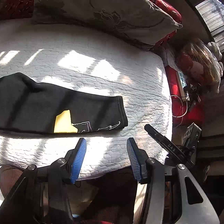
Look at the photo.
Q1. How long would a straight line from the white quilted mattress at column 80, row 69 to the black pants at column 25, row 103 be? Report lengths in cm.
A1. 19.1 centimeters

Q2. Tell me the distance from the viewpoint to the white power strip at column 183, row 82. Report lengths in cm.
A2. 61.9 centimeters

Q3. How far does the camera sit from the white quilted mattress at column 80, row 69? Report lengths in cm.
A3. 30.0 centimeters

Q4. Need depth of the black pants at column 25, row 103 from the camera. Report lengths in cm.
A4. 19.0 centimeters

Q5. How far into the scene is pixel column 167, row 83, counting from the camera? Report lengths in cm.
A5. 56.5 centimeters

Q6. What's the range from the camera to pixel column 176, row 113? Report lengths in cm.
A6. 59.4 centimeters

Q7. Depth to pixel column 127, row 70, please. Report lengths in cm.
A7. 39.8 centimeters

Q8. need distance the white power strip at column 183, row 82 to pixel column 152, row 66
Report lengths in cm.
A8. 33.4 centimeters

